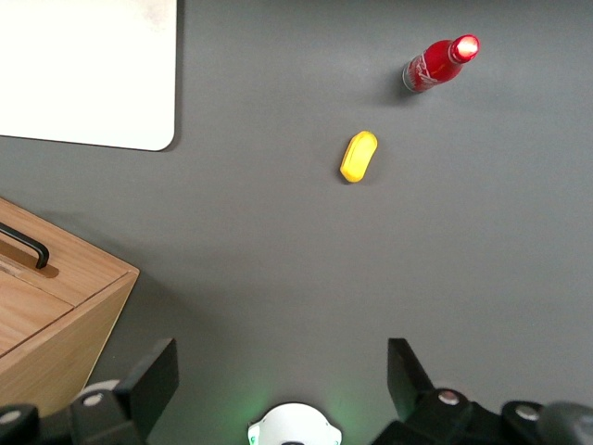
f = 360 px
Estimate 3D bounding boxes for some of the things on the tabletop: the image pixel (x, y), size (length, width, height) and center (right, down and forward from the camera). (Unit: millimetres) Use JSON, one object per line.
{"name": "red bottle", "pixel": [444, 59], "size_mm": [47, 44, 182], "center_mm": [179, -206, 480]}

